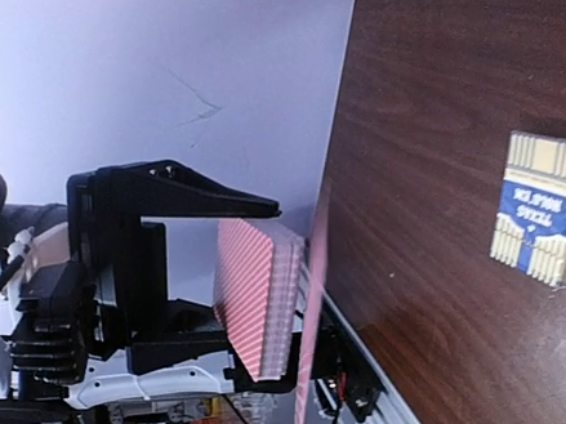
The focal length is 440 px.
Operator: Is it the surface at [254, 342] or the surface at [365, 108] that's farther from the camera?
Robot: The surface at [365, 108]
